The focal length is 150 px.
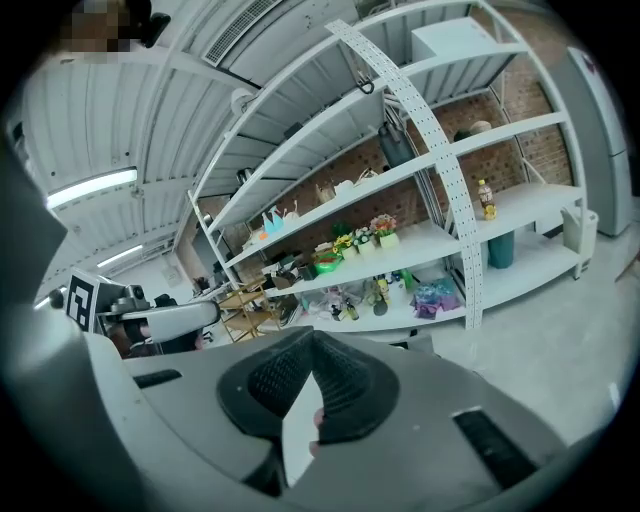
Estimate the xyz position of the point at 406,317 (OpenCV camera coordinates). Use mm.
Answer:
(592, 410, 865)

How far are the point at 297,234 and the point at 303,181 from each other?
0.596 m

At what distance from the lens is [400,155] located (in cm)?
57.5

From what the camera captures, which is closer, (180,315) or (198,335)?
(180,315)

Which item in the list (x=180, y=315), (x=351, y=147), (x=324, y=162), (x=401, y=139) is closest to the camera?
(x=180, y=315)

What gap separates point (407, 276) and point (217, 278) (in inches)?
123.26

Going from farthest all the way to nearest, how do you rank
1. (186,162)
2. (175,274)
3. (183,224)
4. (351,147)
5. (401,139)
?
1. (175,274)
2. (183,224)
3. (186,162)
4. (351,147)
5. (401,139)

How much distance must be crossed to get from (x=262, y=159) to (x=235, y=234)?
127.9 cm

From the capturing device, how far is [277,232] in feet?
3.292

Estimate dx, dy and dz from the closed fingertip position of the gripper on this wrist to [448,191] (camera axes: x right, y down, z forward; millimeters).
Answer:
(590, -332, 406)

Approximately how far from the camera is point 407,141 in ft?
1.806

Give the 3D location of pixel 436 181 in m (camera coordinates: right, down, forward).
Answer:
(0.988, -0.601, 0.978)

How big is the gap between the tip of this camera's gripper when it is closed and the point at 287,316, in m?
1.530

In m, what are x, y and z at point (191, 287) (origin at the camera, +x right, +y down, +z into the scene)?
(-4.610, 1.214, 4.643)

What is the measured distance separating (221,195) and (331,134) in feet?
5.248

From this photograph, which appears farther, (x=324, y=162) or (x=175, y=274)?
(x=175, y=274)

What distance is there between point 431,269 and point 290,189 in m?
1.567

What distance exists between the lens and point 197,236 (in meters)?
2.048

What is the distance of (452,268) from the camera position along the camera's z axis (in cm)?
106.7

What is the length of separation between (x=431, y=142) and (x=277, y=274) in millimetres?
1256

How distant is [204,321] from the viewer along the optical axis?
135 millimetres

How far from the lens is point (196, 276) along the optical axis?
3960 mm

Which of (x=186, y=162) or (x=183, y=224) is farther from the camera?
(x=183, y=224)

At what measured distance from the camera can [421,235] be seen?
86.8 cm

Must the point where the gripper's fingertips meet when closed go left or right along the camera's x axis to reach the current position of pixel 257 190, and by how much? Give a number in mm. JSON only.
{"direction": "left", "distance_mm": 475}

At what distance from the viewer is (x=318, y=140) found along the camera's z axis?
848 mm

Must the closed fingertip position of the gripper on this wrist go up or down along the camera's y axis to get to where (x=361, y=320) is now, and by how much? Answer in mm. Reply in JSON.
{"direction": "down", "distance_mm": 443}
